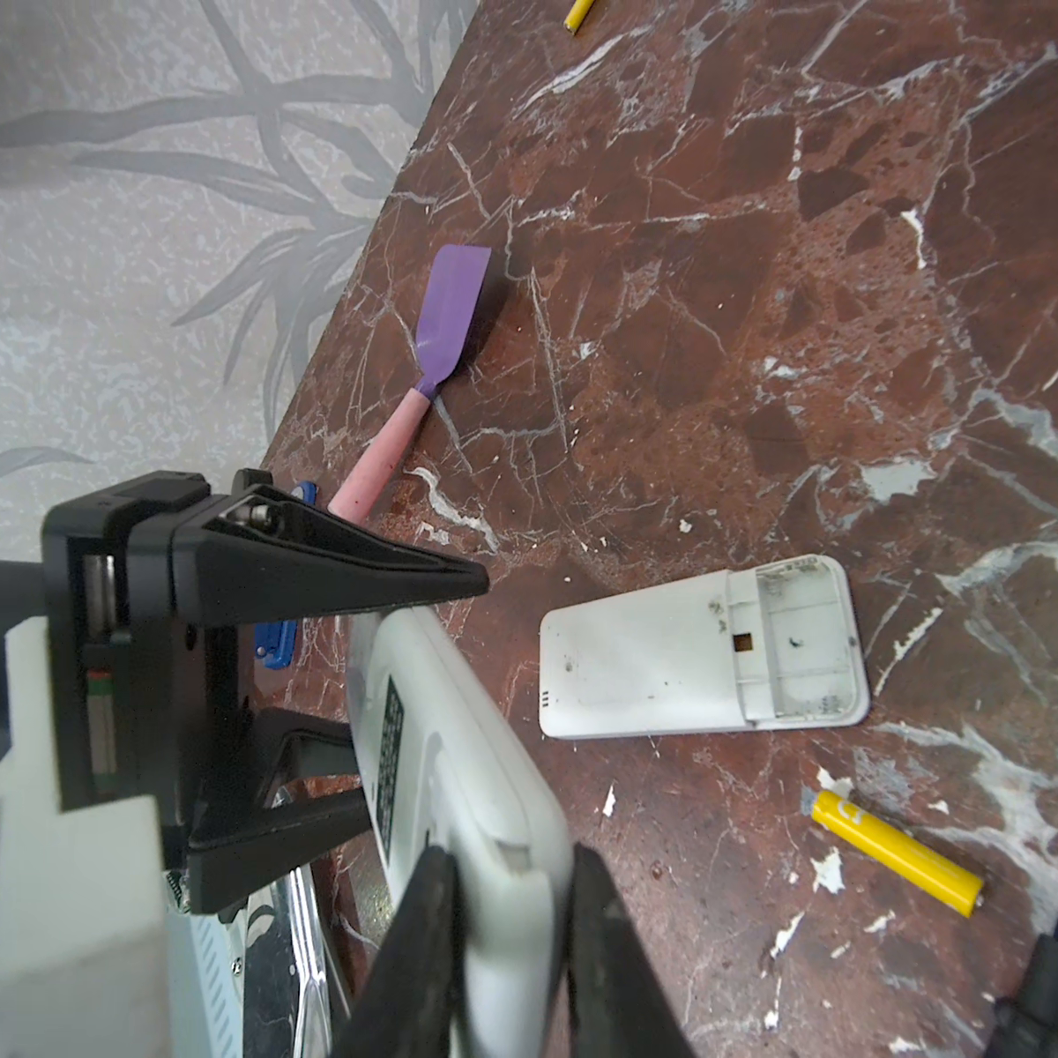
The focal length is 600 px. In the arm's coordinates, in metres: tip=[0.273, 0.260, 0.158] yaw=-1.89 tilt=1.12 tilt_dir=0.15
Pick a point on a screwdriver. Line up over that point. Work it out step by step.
Screwdriver: at (1032, 1016)
Spot straight below the gripper: (813, 861)
Error right in the picture: about 0.047 m
Error up in the picture: about -0.031 m
Picture right, in the arm's axes = (cos(yaw), sin(yaw)) = (cos(-1.89), sin(-1.89)) = (-0.314, -0.949)
Picture up, in the arm's axes = (-sin(yaw), cos(yaw)) = (0.949, -0.314)
Move = error right * picture right + error up * picture up = 0.047 * (-0.314, -0.949) + (-0.031) * (0.949, -0.314) = (-0.044, -0.035) m
New position = tip + move = (0.273, 0.260) + (-0.044, -0.035) = (0.229, 0.225) m
Distance to move = sqrt((-0.044)^2 + (-0.035)^2) = 0.056 m
Lined up before the move (within 0.02 m)? 0.056 >= 0.02, so no
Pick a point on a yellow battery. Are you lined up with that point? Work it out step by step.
Yellow battery: at (944, 879)
Spot straight below the gripper: (813, 861)
Error right in the picture: about 0.036 m
Error up in the picture: about -0.004 m
Picture right, in the arm's axes = (cos(yaw), sin(yaw)) = (cos(-1.89), sin(-1.89)) = (-0.314, -0.949)
Picture up, in the arm's axes = (-sin(yaw), cos(yaw)) = (0.949, -0.314)
Move = error right * picture right + error up * picture up = 0.036 * (-0.314, -0.949) + (-0.004) * (0.949, -0.314) = (-0.015, -0.033) m
New position = tip + move = (0.273, 0.260) + (-0.015, -0.033) = (0.258, 0.227) m
Distance to move = sqrt((-0.015)^2 + (-0.033)^2) = 0.036 m
Lined up (within 0.02 m)? 0.036 >= 0.02, so no
